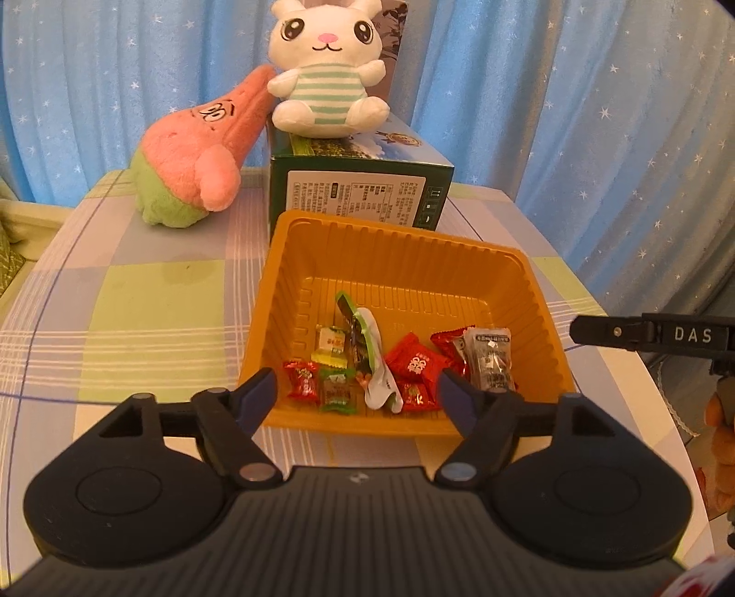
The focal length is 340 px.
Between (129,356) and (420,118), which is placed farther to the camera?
(420,118)

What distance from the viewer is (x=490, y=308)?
0.381 metres

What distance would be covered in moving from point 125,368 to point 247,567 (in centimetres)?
29.2

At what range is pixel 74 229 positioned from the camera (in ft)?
1.163

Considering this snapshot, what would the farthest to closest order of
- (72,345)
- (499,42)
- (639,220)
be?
(639,220) → (499,42) → (72,345)

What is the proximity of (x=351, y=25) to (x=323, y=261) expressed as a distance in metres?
0.256

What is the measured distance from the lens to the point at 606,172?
1.998 feet

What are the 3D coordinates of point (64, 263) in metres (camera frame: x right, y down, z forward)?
(-0.368, -0.033, 0.311)

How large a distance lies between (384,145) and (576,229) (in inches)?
24.93

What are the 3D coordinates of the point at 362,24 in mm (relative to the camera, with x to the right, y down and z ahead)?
(4, -278, 279)

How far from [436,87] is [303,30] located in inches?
16.72

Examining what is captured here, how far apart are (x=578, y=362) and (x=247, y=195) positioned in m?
0.505

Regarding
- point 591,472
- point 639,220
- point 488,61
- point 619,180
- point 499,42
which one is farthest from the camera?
point 639,220

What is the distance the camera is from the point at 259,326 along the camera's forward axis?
0.237 meters

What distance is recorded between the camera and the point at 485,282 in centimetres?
37.7

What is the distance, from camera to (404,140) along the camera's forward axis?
0.396 meters

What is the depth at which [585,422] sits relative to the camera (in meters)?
0.074

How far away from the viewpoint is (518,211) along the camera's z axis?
615 mm

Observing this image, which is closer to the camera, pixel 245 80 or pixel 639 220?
pixel 245 80

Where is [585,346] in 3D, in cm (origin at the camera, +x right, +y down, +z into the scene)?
(30.1, 7.4, 37.8)

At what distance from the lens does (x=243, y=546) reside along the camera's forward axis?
0.130 feet

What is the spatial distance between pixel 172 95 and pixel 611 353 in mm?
904
